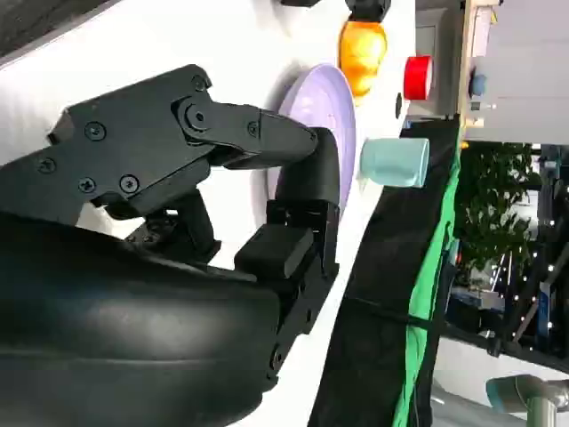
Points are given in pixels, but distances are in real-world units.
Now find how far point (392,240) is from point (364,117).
19.9in
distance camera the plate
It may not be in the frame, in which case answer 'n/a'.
15.8in
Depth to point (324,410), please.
32.9in
